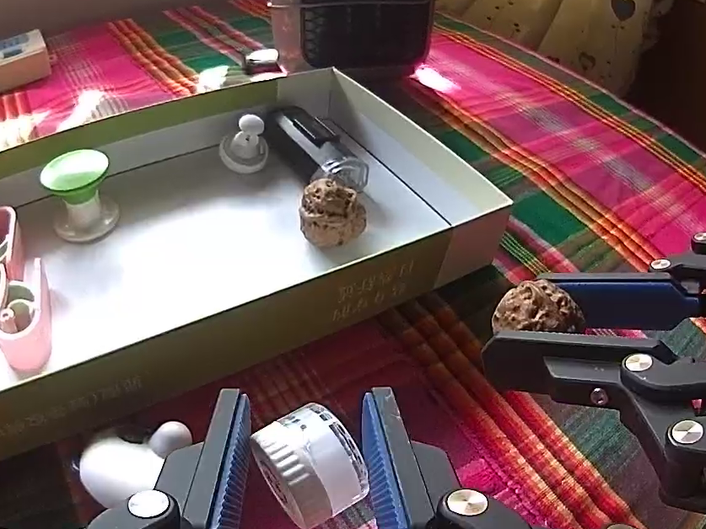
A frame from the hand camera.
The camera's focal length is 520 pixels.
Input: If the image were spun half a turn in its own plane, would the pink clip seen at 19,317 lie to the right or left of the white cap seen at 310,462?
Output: right
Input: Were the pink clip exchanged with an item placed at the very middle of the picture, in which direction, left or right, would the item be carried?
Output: left
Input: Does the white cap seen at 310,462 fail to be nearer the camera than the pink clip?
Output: no
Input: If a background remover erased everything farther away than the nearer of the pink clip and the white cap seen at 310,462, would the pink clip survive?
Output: no
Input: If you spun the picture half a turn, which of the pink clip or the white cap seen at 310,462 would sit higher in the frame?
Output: the white cap
